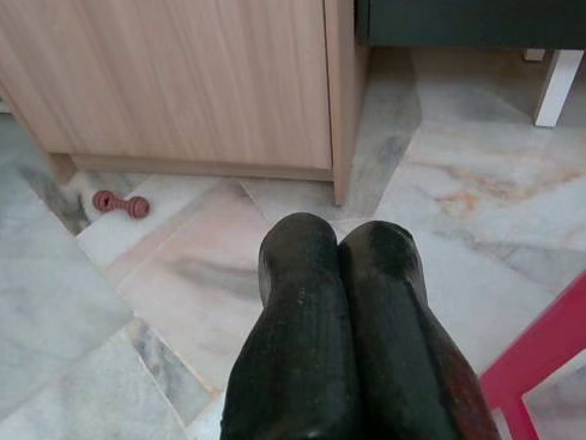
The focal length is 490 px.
Can you tell if the spot at (438, 202) is more than 590 millimeters away from the camera? Reply YES or NO.
YES
Can you tell if the spot at (110, 114) is more than 330 millimeters away from the camera? Reply YES or NO.
YES
Can you tell if the spot at (313, 17) is more than 300 millimeters away from the camera? Reply YES or NO.
YES
Can you tell if the spot at (296, 164) is more than 1000 millimeters away from the camera? Reply YES or NO.
NO
Can you tell if the spot at (246, 47) is more than 300 millimeters away from the camera? Reply YES or NO.
YES
Can you tell if the spot at (448, 209) is more than 2000 millimeters away from the camera? Reply YES or NO.
NO
Find the depth of the spot at (396, 113). Measure in mm. Number only.
1048
